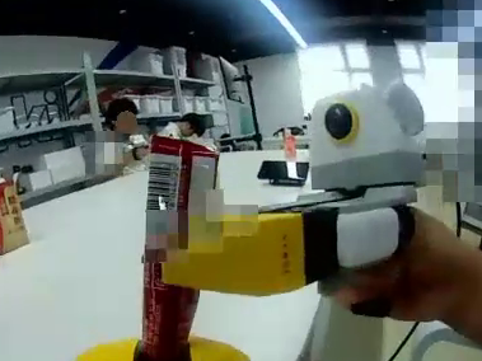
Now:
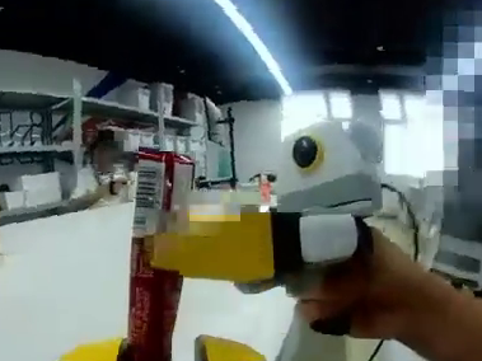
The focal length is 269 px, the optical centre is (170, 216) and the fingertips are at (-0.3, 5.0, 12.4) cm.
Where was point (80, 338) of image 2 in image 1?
[100, 334]
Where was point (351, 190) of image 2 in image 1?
[392, 169]
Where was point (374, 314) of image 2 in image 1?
[417, 294]
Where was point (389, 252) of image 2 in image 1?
[431, 229]
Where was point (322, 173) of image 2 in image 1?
[358, 145]
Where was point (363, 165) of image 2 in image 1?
[403, 141]
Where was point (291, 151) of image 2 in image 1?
[323, 119]
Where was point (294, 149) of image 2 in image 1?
[326, 117]
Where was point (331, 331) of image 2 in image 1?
[370, 313]
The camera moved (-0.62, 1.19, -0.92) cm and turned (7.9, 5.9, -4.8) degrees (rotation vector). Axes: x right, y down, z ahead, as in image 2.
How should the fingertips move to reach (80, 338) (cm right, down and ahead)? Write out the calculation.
In image 1: (100, 334)
Lens distortion: too large to triangulate
Depth by eye ≈ 28.6 cm
Right of the camera ≈ -10.8 cm
Down from the camera ≈ 14.7 cm
Offset = (right, down, depth) - fingertips = (-10.8, 14.7, 28.6) - (-0.3, 5.0, 12.4) = (-10.5, 9.7, 16.2) cm
Between the fingers? no
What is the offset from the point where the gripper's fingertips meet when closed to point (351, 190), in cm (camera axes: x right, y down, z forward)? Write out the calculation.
In image 1: (392, 169)
Lens distortion: too large to triangulate
Depth by eye ≈ 14.0 cm
Right of the camera ≈ 11.3 cm
Down from the camera ≈ -1.6 cm
Offset = (right, down, depth) - fingertips = (11.3, -1.6, 14.0) - (-0.3, 5.0, 12.4) = (11.6, -6.6, 1.6) cm
Between the fingers? no
